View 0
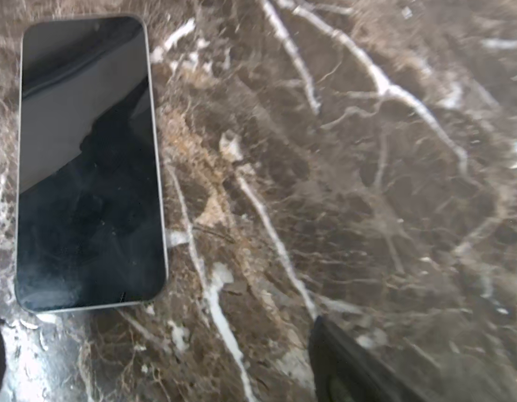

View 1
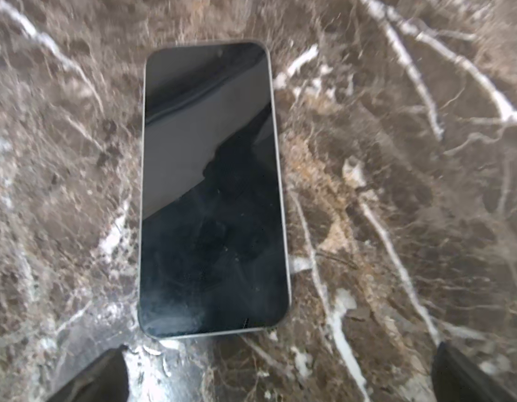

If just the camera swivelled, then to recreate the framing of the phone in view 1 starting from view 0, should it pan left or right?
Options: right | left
left
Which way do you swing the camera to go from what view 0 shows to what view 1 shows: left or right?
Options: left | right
left
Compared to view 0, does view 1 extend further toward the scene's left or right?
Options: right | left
left
